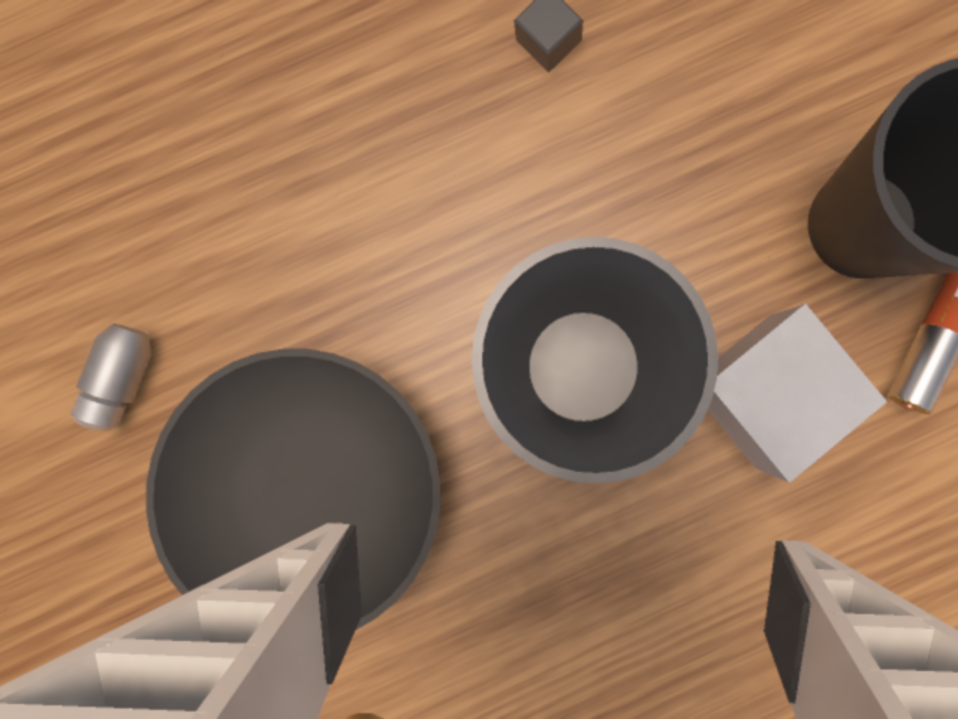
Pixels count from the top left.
**Check whether the cube @ (789, 393) lies right of the TCP. Write 1 for yes and 0 for no.**
1

**Please say distance from gripper finger tip until the plug. Answer in m.**
0.257 m

**The cup @ (955, 176) is on the left or the right of the end effector?**
Right

**How far does the cube @ (789, 393) lie from the point of view of this shot? Answer in m.**
0.277 m

